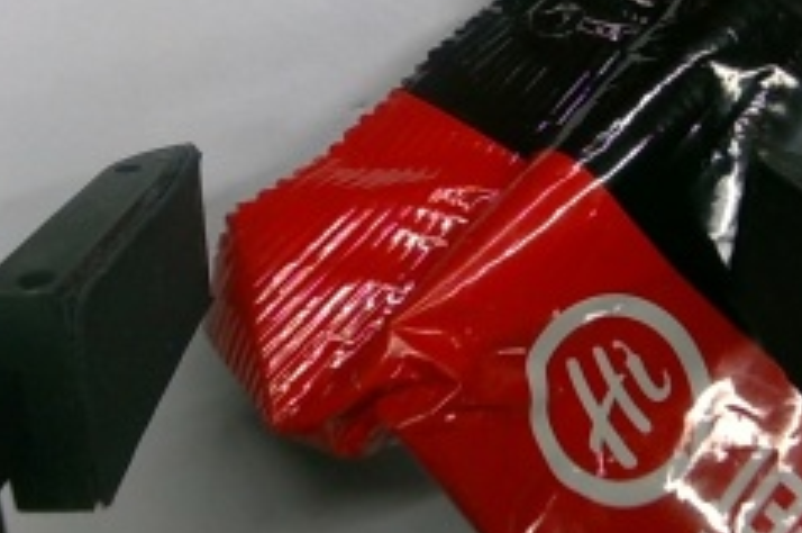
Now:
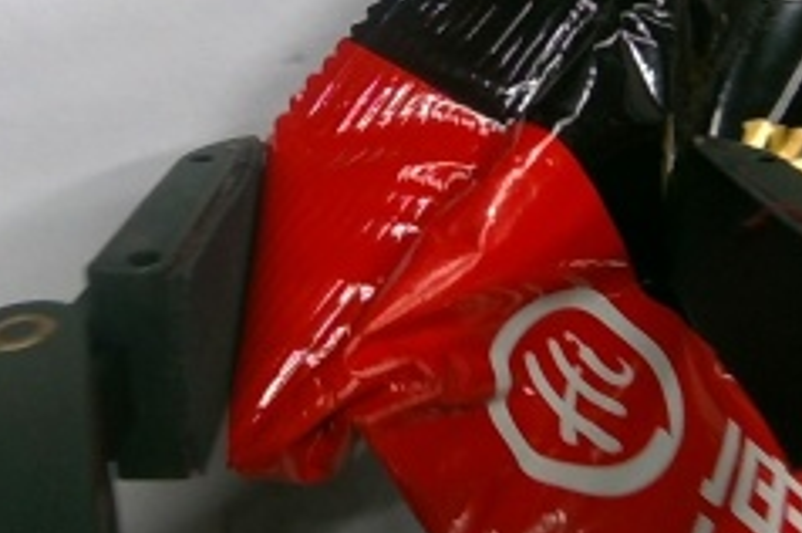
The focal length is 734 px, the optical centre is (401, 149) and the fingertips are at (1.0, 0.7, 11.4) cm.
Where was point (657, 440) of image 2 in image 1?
[676, 456]
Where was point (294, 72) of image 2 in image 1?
[355, 115]
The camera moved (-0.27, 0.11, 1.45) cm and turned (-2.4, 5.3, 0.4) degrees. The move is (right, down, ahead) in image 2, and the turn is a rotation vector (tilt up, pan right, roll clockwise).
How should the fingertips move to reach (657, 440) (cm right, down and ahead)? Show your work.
Same point in image 1: (676, 456)
Lens distortion: small
With the camera's turn undone = (676, 456) rotated by (2.4, -5.3, -0.4) degrees = (599, 411)
Shift in x = 599 - 657 = -58 px
Pixels from centre = 599 - 401 = 198 px
Depth = (focal length × move right - pixels from centre × move ahead) / shift = (734 × (-0.27) - 198 × 1.45) / (-58) = (-198.18 - 287.1) / (-58) = -485.28 / (-58) = 8.4 cm
Right of the camera = (x - centre x) × depth / focal length = (657 - 401) × 8.4 / 734 = 2.9 cm
Down from the camera = (y - centre y) × depth / focal length = (440 - 149) × 8.4 / 734 = 3.3 cm
Offset = (right, down, depth) - fingertips = (2.9, 3.3, 8.4) - (1.0, 0.7, 11.4) = (1.9, 2.6, -3.0) cm
Would the fingertips close on that exact spot? maybe
